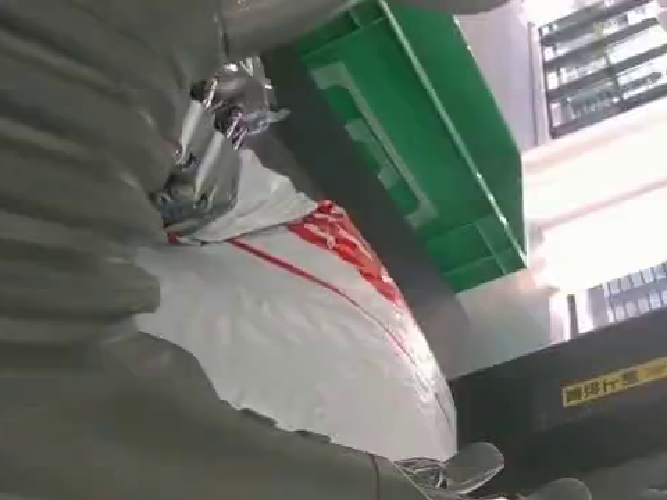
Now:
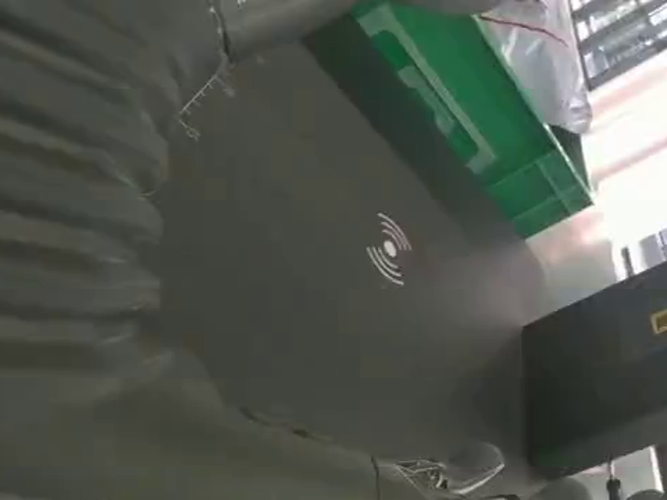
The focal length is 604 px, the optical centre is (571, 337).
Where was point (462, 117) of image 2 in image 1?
[405, 172]
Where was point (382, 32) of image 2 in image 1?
[335, 86]
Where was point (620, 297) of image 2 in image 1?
[535, 367]
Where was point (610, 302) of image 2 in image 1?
[524, 371]
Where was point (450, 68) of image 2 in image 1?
[398, 128]
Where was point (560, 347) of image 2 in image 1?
[475, 409]
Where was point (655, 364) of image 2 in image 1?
[561, 436]
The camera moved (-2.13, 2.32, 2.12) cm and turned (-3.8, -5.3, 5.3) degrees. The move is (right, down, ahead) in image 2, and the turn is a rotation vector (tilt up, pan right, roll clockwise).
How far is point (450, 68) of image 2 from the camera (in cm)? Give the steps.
Same point in image 1: (398, 128)
Lens distortion: small
Corrected for the turn = (398, 128) rotated by (3.8, 5.3, -5.3) degrees = (433, 102)
Disparity in y = 102 - 68 = 34 px
Pixels from centre = 102 - 337 = -235 px
Depth = (focal length * move down - pixels from centre * move ahead) / disparity = (604 * 2.32 - (-235) * 2.12) / 34 = (1401.28 - (-498.2)) / 34 = 1899.48 / 34 = 55.9 cm
